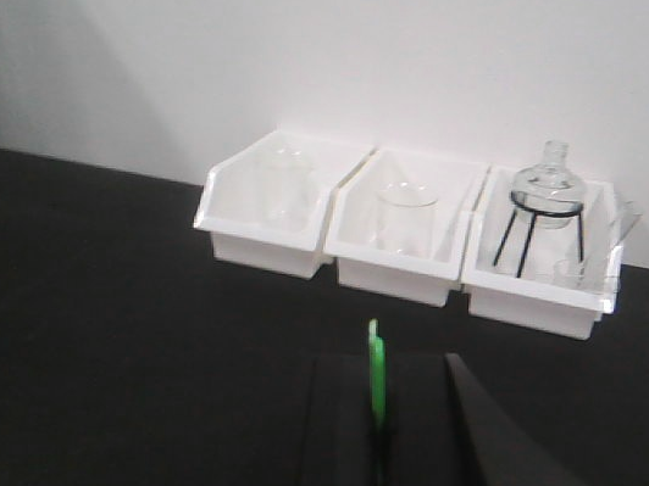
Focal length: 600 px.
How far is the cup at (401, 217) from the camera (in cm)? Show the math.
Physical size ≈ 6.9 cm
Opposite edges: (376, 214), (433, 222)
Size in pixels = √((433 - 376)² + (222 - 214)²) = 58 px
Distance = focal length × physical size / size in pixels = 600 × 6.9 / 58 = 71.4 cm
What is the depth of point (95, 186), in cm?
92.6
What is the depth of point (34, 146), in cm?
102.2
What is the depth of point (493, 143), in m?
0.814
